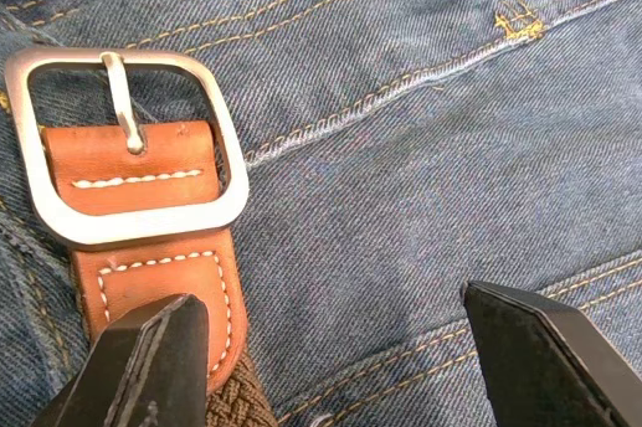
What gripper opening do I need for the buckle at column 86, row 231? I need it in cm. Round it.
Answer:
5 centimeters.
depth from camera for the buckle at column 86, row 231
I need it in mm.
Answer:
92 millimeters.
